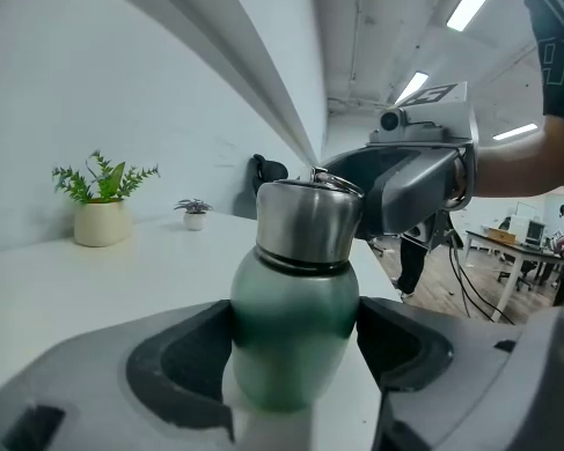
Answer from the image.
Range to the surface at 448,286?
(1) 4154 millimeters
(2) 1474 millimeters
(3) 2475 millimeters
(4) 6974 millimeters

(2)

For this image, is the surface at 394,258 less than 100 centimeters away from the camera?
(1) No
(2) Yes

(1)

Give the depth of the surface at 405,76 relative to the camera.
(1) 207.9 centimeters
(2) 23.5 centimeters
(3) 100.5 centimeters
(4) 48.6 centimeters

(1)

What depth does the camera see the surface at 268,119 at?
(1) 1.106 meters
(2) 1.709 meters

(1)

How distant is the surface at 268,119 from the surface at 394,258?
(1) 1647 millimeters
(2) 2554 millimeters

(2)

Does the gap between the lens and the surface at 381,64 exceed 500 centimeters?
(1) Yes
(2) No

(2)

